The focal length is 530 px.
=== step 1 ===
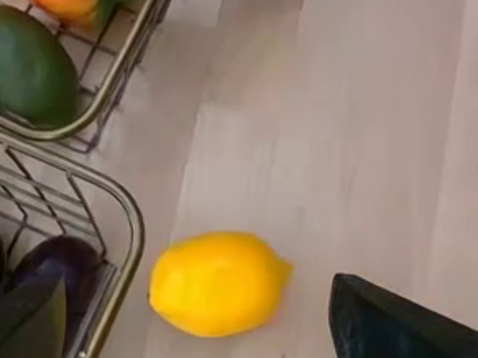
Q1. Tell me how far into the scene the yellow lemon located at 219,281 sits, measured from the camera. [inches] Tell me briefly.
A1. 9.8 inches.

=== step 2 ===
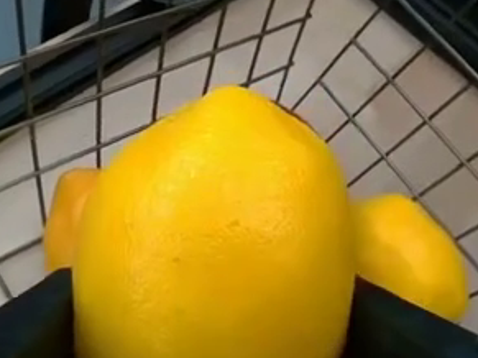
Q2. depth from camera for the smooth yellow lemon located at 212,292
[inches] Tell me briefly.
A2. Roughly 3.1 inches.

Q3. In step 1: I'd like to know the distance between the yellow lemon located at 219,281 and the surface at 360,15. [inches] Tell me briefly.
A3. Somewhere around 7.3 inches.

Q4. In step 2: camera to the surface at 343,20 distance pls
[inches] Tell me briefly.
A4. Maybe 15.0 inches.

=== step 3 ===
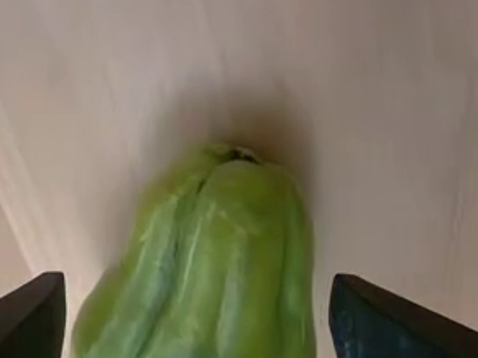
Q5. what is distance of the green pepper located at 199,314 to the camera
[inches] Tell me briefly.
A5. It's roughly 5.1 inches from the lens.

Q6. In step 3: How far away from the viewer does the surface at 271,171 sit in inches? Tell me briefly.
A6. 5.4 inches.

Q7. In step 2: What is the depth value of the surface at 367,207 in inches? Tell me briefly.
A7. 10.1 inches, roughly.

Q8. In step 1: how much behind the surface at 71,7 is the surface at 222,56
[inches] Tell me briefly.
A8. by 1.9 inches

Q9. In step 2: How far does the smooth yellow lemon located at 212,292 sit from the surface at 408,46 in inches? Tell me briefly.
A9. Estimated: 13.8 inches.

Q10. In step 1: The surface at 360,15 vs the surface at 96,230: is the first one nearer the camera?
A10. nope

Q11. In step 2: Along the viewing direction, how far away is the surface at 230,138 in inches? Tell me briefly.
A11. Maybe 3.4 inches.

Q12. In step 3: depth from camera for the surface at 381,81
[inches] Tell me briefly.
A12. I'd estimate 5.9 inches.

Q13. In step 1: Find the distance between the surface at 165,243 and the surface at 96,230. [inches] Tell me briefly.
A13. Best guess: 1.7 inches.

